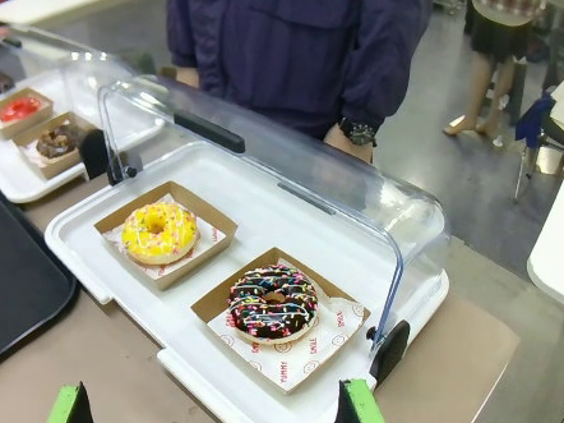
Suppose the sprinkled chocolate donut at 272,302 is to be moved into the yellow donut at 161,234's column of the photo. Is the needed shift toward the left?
=> yes
Suppose the sprinkled chocolate donut at 272,302 and the yellow donut at 161,234 swapped spots. In the image, which side of the sprinkled chocolate donut at 272,302 would the yellow donut at 161,234 then be on: right or left?
=> right
A caption banner slides in from one edge of the photo. From which edge, top or bottom, must it come to cover the yellow donut at 161,234 before the sprinkled chocolate donut at 272,302?
=> top
